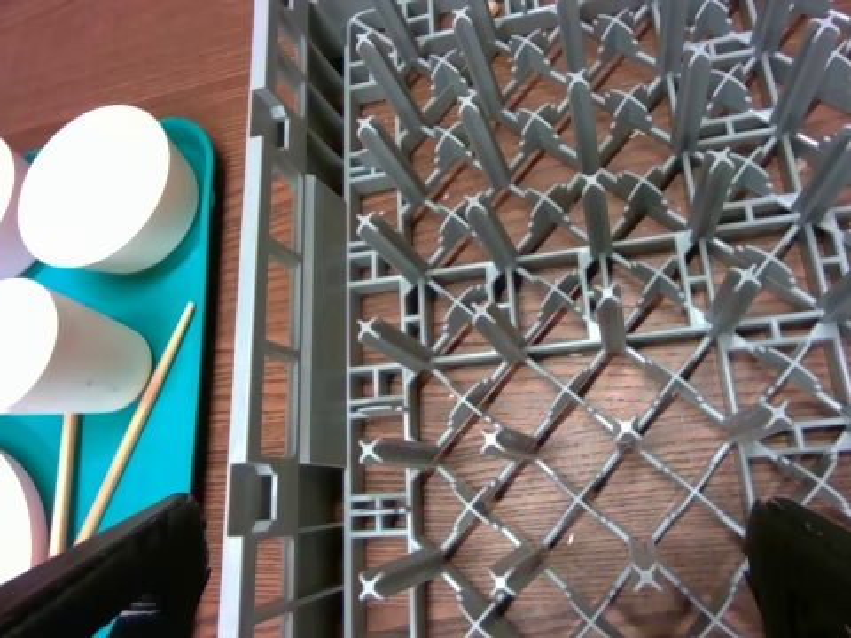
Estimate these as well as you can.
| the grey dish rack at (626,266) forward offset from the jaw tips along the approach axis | 22 centimeters. |
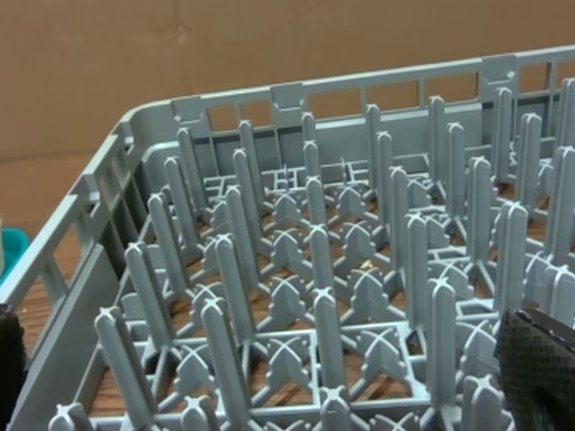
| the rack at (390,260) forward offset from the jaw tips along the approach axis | 22 centimeters. |
